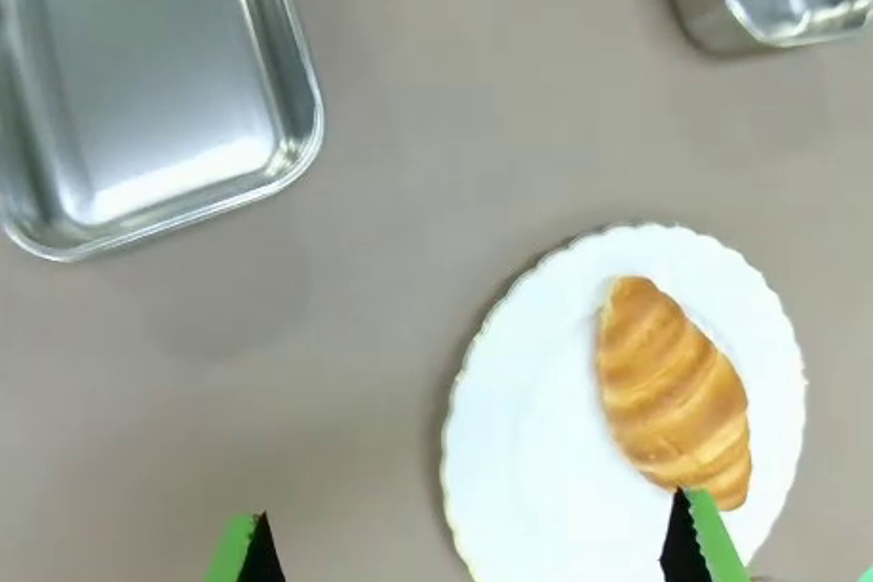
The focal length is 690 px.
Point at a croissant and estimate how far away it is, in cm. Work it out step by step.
Position in the image: (674, 390)
Endpoints: (618, 450), (721, 351)
Size in the image = sqrt((721 - 618)^2 + (450 - 351)^2) = 143 px
Actual size ≈ 7.0 cm
Distance = focal length * actual size / size in the image = 690 * 7.0 / 143 = 33.8 cm
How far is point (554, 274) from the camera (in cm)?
31.7
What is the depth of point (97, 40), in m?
0.267
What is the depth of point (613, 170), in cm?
33.5
